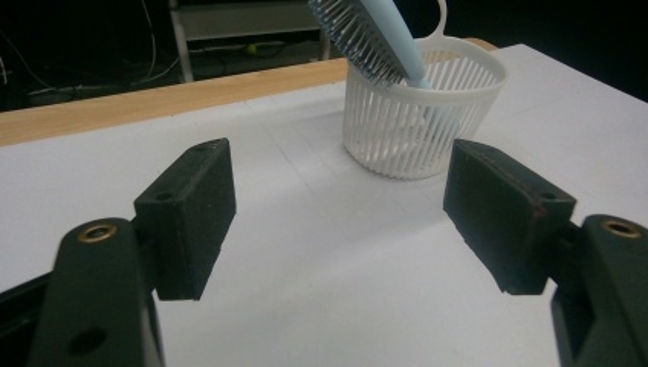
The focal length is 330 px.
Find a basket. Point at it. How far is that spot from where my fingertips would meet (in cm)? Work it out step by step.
Where the fingertips would meet: at (338, 169), depth ~ 10.8 cm
Basket: at (405, 121), depth ~ 25.9 cm
Ahead = object depth - fingertip depth = 25.9 - 10.8 = 15.1 cm
Right of the fingertips ~ 5.9 cm
Down from the fingertips ~ -4.4 cm
Distance = sqrt(ahead**2 + right**2 + down**2) = sqrt(15.1**2 + 5.9**2 + (-4.4)**2) = 16.8 cm
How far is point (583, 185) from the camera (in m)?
0.334
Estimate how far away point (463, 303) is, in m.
0.225
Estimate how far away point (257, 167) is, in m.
0.303
